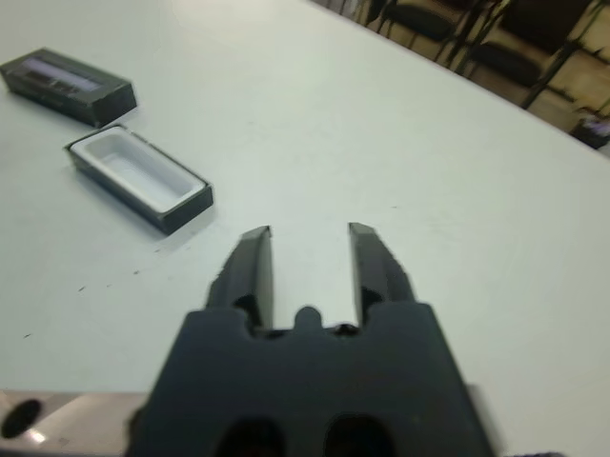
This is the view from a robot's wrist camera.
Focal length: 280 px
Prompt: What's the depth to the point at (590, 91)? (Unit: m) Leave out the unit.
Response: 1.750

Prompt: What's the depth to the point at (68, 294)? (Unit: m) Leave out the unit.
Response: 0.175

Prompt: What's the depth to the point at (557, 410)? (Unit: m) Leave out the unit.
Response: 0.202

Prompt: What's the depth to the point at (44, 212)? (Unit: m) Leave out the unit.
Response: 0.202

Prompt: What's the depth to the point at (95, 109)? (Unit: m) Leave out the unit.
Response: 0.252

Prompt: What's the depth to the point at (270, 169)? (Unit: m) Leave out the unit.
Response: 0.282

